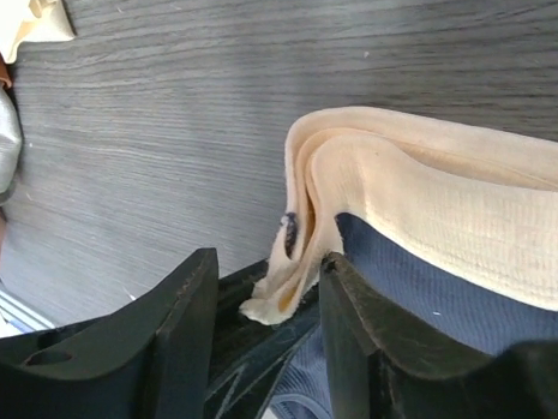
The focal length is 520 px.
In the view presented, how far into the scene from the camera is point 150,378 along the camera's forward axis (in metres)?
0.073

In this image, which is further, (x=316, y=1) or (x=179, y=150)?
(x=179, y=150)

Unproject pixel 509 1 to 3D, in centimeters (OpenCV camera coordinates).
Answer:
(5.3, -4.8, 11.8)

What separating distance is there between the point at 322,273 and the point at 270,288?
1.6 centimetres

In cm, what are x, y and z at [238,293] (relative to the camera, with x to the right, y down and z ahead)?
(-1.2, 2.4, 14.9)

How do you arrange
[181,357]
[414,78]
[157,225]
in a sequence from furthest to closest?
[157,225], [414,78], [181,357]

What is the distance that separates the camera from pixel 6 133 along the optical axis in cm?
33.3

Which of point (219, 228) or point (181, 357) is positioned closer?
point (181, 357)

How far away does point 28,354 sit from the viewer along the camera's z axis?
132mm

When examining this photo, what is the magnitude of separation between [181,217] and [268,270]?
0.121 meters

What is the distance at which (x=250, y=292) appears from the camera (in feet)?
0.498

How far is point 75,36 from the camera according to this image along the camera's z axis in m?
0.239

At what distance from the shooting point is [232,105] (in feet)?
0.644

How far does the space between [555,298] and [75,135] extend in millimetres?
256

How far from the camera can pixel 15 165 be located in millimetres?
356

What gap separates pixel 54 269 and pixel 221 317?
35.4 centimetres

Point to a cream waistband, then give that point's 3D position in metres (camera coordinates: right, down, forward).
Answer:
[481,203], at (0.049, -0.001, 0.125)

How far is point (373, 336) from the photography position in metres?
0.084
